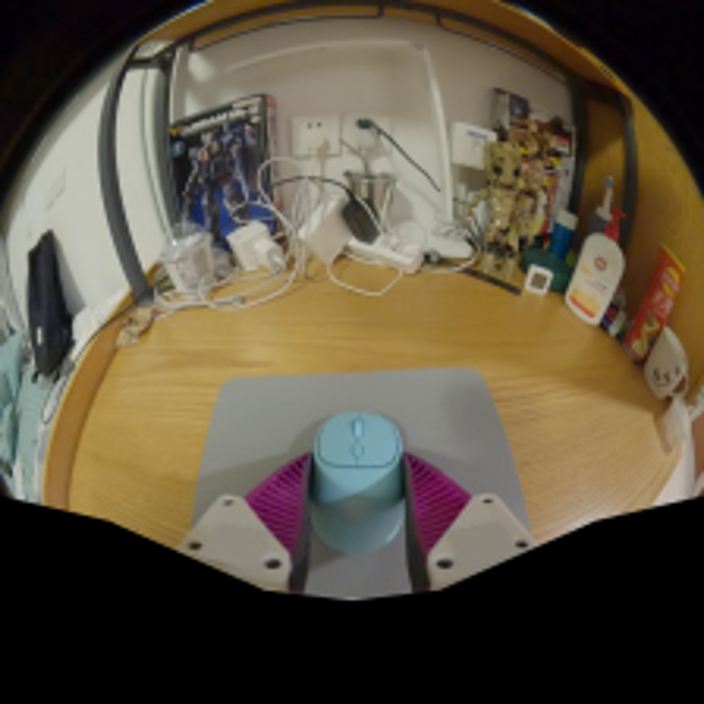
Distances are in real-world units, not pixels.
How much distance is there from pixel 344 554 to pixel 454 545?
120 mm

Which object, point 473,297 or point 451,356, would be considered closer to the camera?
point 451,356

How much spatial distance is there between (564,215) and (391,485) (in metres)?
0.58

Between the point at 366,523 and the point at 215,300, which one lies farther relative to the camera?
the point at 215,300

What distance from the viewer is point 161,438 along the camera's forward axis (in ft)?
0.69

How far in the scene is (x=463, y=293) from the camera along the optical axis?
36.6cm

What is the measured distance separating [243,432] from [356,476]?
0.434 feet

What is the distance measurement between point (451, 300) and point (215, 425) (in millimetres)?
321

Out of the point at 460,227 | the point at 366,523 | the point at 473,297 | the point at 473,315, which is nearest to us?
the point at 366,523

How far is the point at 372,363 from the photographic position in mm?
277

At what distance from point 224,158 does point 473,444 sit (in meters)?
0.52

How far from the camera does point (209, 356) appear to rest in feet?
0.94

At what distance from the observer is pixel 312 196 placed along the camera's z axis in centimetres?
47.1

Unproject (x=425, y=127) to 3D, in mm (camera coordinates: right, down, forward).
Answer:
(136, -417, 367)

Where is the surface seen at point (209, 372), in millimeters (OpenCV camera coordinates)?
(-156, 23, 270)

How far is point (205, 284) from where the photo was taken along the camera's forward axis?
1.217 ft

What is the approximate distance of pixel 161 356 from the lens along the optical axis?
0.946 ft

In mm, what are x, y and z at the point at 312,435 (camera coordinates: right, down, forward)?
(-33, 70, 220)

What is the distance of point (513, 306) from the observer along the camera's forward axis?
0.35 m

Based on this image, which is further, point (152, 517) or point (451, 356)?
point (451, 356)

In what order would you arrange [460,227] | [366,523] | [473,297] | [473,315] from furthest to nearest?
[460,227]
[473,297]
[473,315]
[366,523]

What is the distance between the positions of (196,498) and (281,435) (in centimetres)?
9.6

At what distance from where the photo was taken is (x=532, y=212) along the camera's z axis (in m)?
0.41
